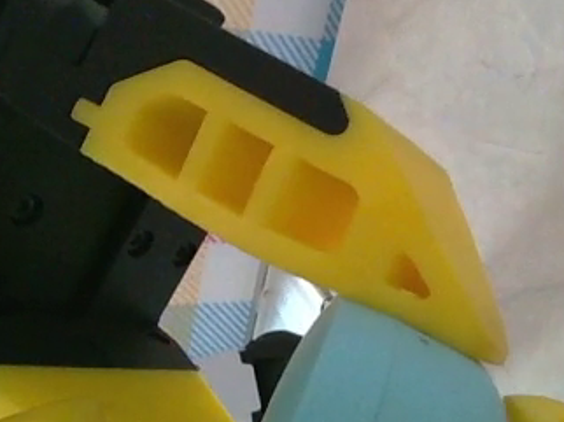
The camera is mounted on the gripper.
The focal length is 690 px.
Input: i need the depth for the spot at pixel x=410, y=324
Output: 8.9cm.
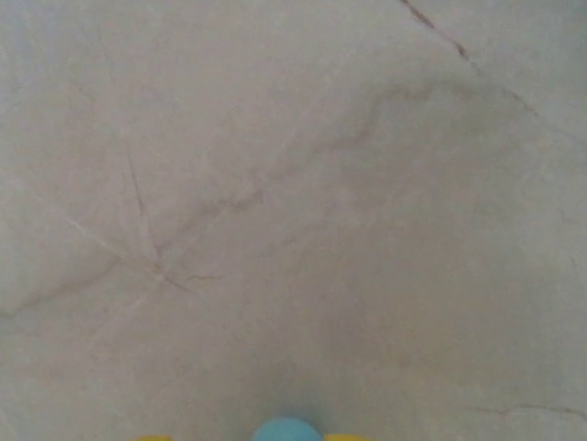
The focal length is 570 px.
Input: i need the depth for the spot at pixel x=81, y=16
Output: 11.3cm.
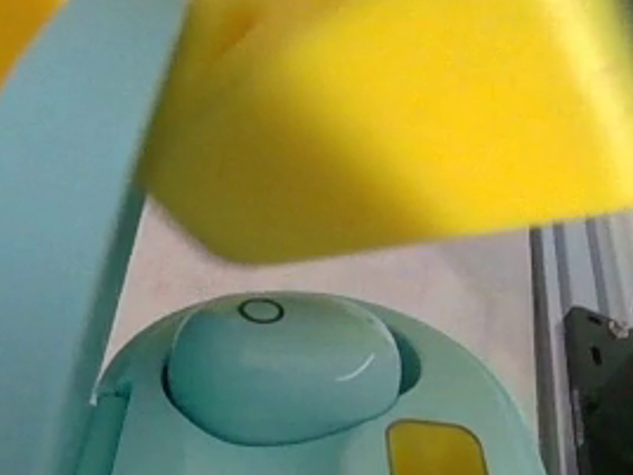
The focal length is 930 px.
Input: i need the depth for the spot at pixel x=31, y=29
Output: 11.8cm.
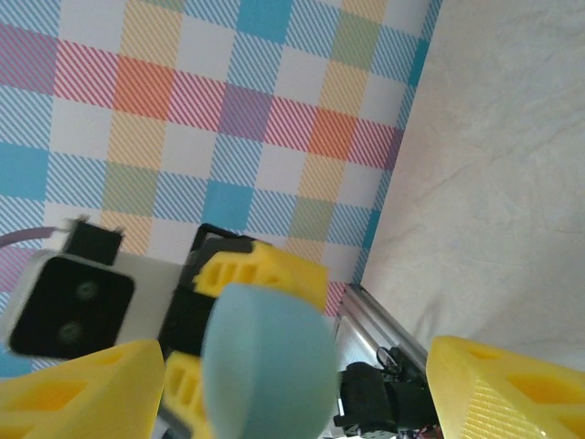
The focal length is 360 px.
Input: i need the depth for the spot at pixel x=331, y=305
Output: 80.9cm.
